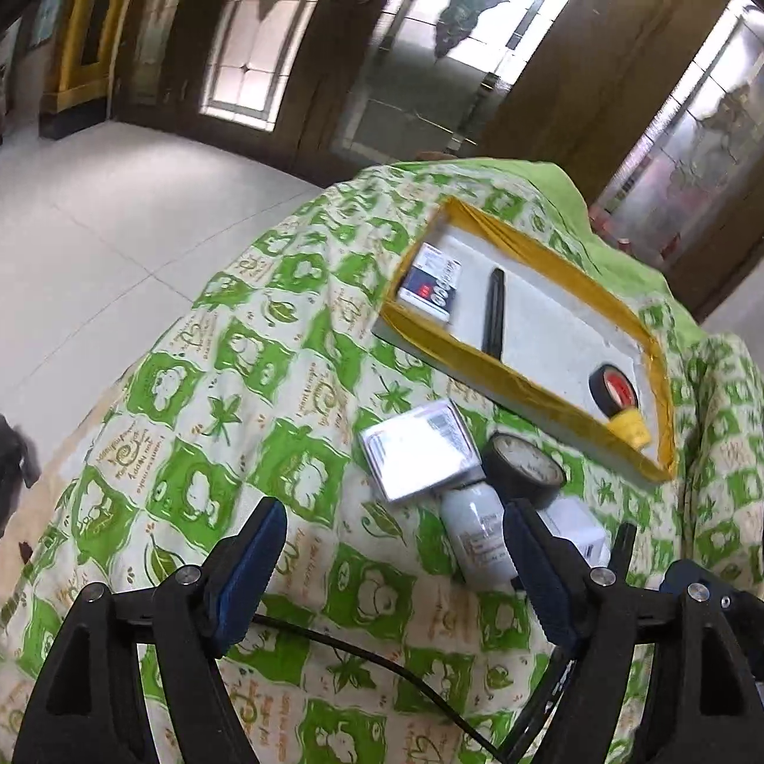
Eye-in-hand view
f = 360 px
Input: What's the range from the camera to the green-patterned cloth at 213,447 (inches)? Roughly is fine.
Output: Depth: 6 inches.
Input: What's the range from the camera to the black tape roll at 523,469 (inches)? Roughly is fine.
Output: Depth: 8 inches.
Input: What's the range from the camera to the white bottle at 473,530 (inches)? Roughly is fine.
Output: Depth: 7 inches.
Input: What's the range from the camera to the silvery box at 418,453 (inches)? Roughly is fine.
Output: Depth: 6 inches.
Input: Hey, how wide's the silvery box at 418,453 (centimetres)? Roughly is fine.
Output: I'd put it at 5 centimetres.
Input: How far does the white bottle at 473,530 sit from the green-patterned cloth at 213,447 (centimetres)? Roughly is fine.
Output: approx 13 centimetres
